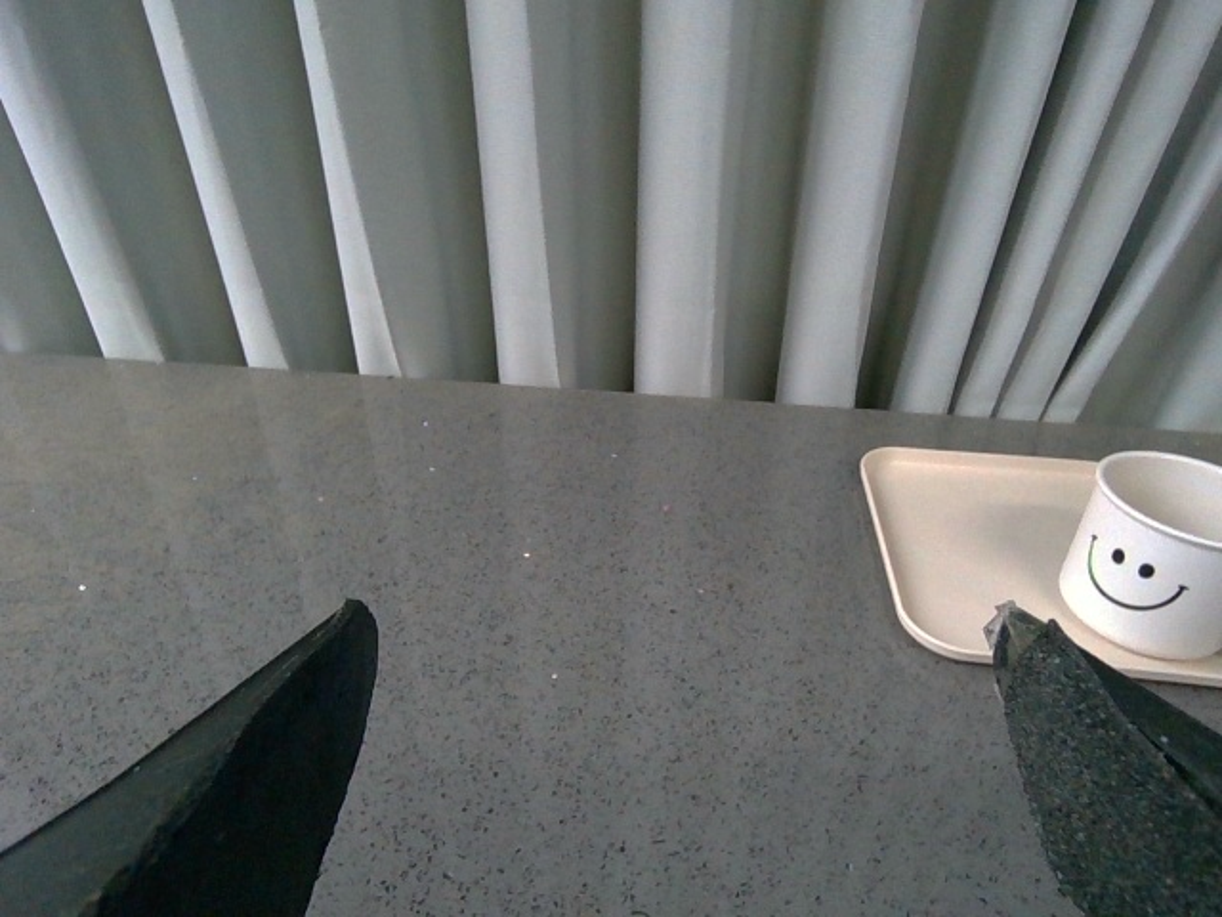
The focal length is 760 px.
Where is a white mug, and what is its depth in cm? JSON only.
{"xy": [1142, 564], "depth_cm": 40.1}
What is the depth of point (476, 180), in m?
0.643
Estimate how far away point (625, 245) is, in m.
0.663
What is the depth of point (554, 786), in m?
0.351
